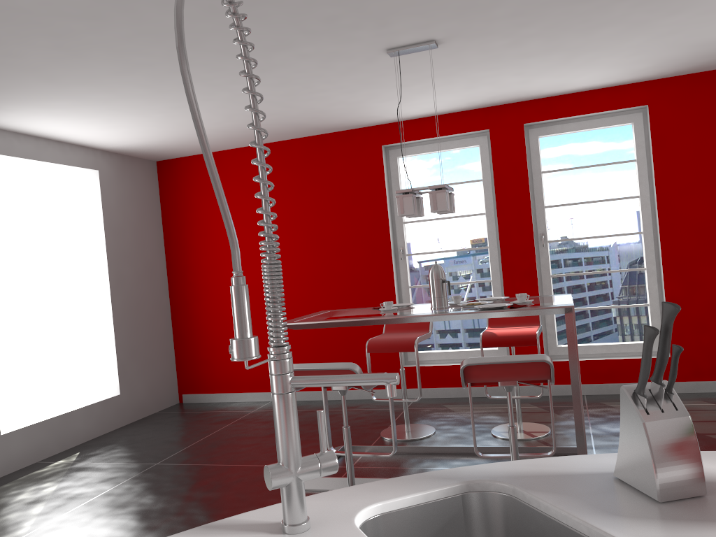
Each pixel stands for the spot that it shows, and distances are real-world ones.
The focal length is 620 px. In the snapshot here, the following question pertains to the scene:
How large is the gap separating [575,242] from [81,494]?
4.32m

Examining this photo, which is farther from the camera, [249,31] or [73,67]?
[73,67]

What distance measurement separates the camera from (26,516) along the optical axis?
3.69m

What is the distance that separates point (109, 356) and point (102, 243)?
41.9 inches

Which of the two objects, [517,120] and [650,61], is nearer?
[650,61]

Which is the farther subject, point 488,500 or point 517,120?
point 517,120

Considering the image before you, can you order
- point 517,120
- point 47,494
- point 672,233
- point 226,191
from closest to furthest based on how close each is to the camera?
point 47,494, point 672,233, point 517,120, point 226,191

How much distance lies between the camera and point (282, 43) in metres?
3.53

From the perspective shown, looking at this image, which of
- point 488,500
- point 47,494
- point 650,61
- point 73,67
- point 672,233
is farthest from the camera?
point 672,233

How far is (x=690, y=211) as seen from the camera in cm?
507

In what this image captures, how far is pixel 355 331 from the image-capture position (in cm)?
600

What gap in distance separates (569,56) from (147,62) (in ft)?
9.09

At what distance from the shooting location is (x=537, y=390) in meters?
5.48

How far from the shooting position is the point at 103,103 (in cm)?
437

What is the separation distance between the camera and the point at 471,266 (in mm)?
5759

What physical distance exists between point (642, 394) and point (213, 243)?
577 centimetres

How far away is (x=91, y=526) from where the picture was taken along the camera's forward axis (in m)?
3.44

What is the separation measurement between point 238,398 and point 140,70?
3.68 m

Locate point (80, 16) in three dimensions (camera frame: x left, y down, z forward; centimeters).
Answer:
(131, -119, 293)

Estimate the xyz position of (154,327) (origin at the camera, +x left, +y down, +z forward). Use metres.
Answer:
(2.09, 0.61, 6.37)

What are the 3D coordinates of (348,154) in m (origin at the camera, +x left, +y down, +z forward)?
(0.09, -1.10, 5.96)

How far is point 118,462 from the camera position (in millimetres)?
4628

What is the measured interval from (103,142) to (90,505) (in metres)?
3.20
